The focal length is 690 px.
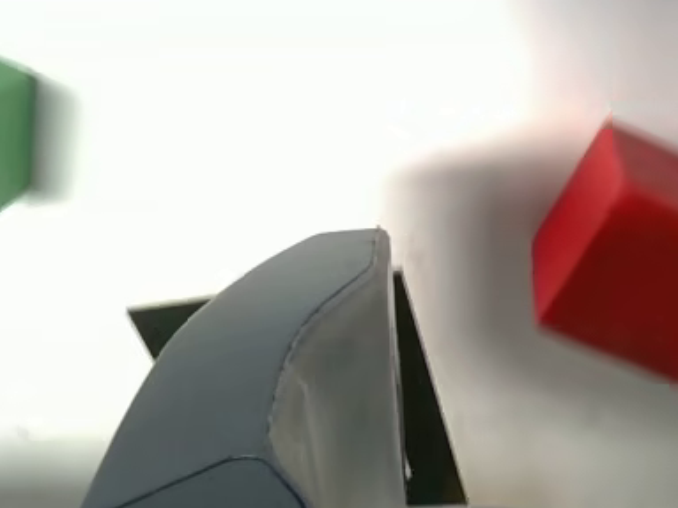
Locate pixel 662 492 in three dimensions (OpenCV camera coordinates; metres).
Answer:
(0.114, 0.084, 0.232)

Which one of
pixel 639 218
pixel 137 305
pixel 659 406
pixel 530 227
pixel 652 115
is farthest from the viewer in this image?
pixel 137 305

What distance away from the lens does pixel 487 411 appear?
0.229m

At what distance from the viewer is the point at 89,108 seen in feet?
0.666

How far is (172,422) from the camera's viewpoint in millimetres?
82

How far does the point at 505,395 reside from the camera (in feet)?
0.736

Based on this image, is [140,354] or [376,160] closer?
[376,160]

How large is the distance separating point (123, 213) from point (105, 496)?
0.511 ft

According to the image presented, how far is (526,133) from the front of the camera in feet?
0.588

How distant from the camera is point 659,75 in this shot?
6.49 inches

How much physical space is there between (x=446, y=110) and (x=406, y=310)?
0.215 ft

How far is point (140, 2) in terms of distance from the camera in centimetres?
18.4

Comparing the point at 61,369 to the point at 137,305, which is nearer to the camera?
the point at 137,305

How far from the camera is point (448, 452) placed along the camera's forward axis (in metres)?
0.242

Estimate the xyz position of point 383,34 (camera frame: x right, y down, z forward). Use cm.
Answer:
(1.1, -5.4, 17.5)

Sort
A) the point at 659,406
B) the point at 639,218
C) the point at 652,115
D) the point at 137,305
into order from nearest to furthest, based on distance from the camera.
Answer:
the point at 639,218
the point at 652,115
the point at 659,406
the point at 137,305

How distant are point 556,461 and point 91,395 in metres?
0.174

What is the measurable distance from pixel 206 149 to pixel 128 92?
2.6 centimetres

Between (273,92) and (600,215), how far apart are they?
0.092 metres

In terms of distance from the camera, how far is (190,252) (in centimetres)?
22.1

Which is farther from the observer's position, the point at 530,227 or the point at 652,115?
the point at 530,227

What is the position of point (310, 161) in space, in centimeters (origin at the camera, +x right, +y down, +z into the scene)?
(-0.8, -2.6, 19.7)

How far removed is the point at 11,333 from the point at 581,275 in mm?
205
